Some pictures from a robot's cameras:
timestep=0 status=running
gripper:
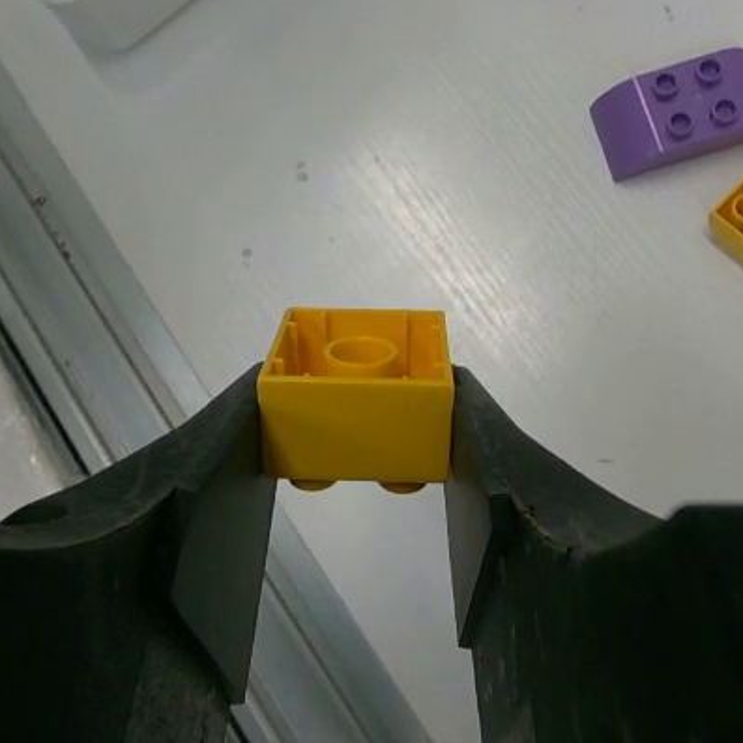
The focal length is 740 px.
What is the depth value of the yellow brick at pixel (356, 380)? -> roughly 0.120 metres
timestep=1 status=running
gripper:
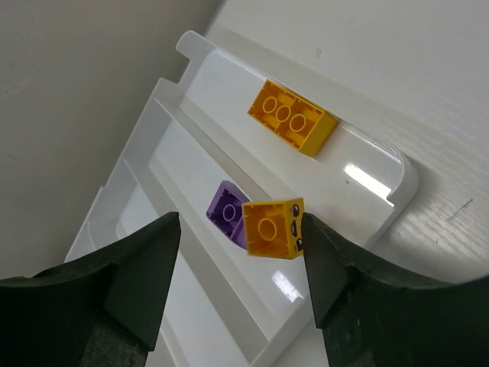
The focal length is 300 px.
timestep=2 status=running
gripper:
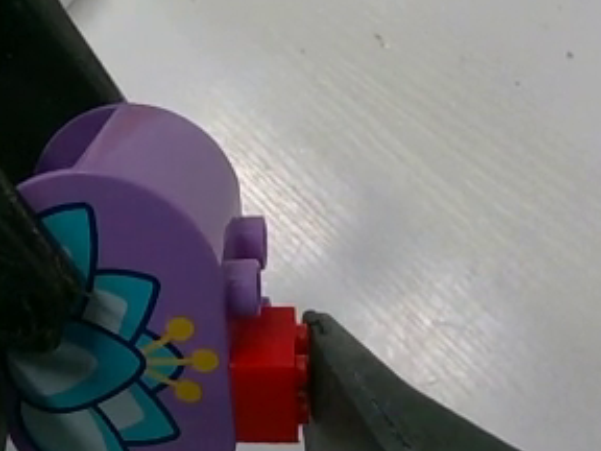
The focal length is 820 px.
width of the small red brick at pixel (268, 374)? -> roughly 0.012 metres
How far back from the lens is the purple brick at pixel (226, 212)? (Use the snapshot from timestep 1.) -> roughly 0.240 metres
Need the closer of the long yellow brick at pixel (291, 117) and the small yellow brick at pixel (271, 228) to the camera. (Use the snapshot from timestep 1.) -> the small yellow brick
